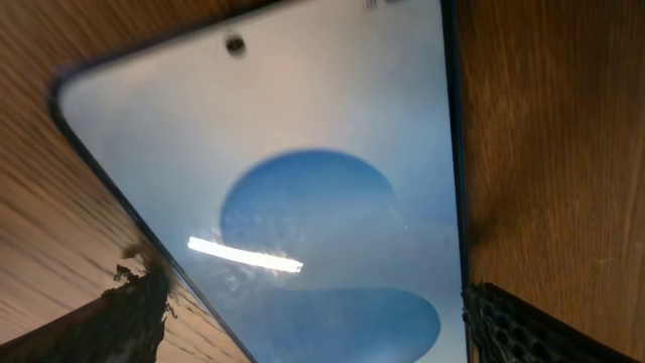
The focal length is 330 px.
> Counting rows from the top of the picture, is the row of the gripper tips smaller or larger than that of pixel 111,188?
Larger
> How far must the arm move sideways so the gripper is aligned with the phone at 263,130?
Left: 12 millimeters
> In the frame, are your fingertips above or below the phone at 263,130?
Below
